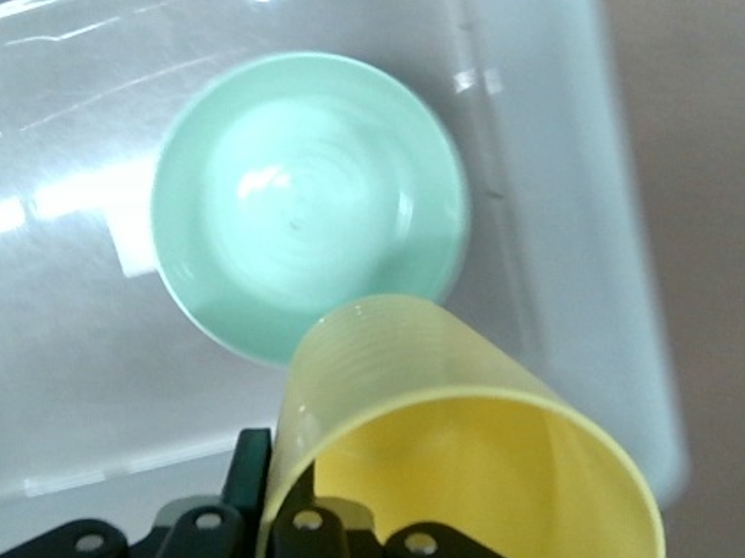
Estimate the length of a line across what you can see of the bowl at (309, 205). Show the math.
Physical span ≈ 13.9 cm
Opposite edges: (155, 259), (449, 139)
Span in the image = sqrt((449 - 155)^2 + (259 - 139)^2) = 318 px
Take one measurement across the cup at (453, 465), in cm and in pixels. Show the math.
Physical span ≈ 7.3 cm
Opposite edges: (273, 468), (633, 463)
Span in the image = sqrt((633 - 273)^2 + (468 - 463)^2) = 360 px
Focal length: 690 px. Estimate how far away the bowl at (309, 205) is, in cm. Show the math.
Depth = focal length * physical span / span in the image = 690 * 13.9 / 318 = 30.2 cm
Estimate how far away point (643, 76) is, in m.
0.301
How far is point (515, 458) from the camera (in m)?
0.186
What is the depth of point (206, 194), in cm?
30.8
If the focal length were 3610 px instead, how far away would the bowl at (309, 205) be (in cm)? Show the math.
Depth = focal length * physical span / span in the image = 3610 * 13.9 / 318 = 157.8 cm
